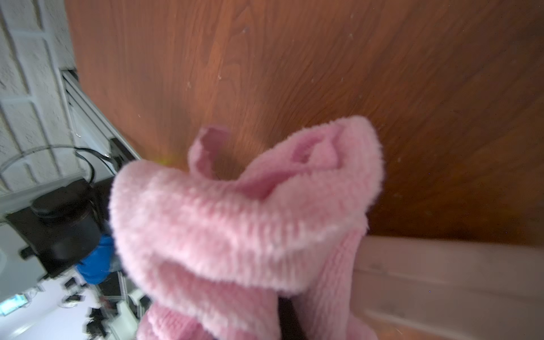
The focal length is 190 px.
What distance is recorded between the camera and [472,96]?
0.091 metres

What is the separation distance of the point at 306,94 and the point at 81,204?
34.9 centimetres

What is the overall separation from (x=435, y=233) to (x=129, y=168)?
163mm

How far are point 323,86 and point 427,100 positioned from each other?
56 mm

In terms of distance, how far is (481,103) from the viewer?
0.294 feet

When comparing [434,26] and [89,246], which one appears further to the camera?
[89,246]

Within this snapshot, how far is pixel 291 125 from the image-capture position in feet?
0.480

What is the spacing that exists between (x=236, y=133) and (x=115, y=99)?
0.823 ft

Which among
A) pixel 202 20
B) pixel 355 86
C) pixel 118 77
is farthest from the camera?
pixel 118 77

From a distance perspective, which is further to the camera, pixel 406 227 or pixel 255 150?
pixel 255 150

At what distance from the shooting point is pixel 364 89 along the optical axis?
11.3cm

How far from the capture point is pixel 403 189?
0.390 ft

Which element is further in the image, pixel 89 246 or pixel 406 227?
pixel 89 246

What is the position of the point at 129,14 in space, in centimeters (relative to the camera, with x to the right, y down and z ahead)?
(-15.2, -15.9, 21.1)

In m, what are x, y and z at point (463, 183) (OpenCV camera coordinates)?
(0.106, 0.007, 0.102)

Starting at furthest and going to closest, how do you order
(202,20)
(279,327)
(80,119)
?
(80,119)
(202,20)
(279,327)

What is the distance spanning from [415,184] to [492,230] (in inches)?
1.58

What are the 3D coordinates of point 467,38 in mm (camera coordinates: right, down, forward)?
(91, -55, 86)

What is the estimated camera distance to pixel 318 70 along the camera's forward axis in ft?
0.406

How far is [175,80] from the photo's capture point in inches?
8.11

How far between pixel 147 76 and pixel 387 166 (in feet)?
0.880

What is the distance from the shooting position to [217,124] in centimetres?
19.3

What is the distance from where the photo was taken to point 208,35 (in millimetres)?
163
